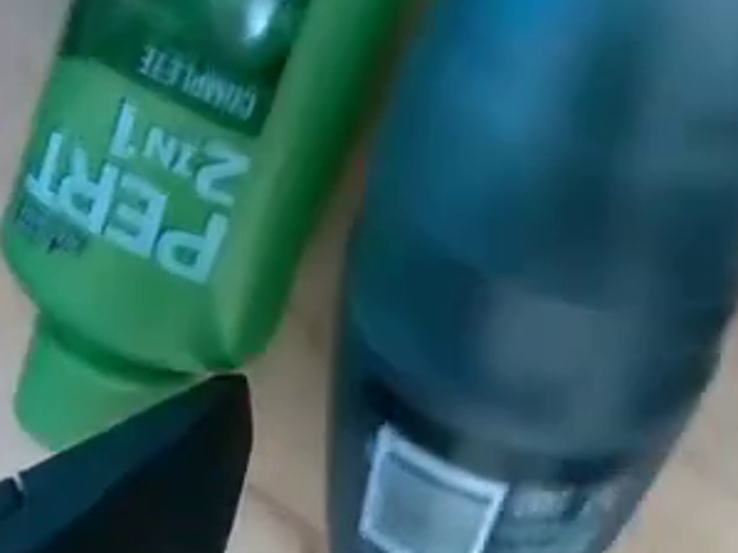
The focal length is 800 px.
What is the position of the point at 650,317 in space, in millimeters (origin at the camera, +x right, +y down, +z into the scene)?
(30, 4, 82)

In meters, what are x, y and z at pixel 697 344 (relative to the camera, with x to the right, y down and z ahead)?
(0.037, 0.008, 0.086)

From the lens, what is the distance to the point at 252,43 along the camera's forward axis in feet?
0.29

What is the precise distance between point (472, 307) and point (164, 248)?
0.123 ft

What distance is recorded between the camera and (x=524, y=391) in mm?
86

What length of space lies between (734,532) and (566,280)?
0.223 feet

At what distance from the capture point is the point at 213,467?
0.10 m

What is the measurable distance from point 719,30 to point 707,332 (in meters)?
0.03

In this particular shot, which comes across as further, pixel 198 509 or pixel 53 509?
pixel 198 509

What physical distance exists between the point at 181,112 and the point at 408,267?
3.0 cm

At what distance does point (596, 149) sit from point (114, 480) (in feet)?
0.18

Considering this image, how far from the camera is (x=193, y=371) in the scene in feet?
0.35

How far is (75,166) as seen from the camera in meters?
0.10

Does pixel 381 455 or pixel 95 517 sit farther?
pixel 381 455

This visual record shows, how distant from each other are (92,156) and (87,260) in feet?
0.04

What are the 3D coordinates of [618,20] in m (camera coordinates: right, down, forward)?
(0.024, -0.025, 0.075)

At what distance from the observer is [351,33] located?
9.0cm

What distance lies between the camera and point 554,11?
0.08 metres

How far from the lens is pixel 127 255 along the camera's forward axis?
0.10m

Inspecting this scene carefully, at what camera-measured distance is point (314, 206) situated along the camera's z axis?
10.5cm
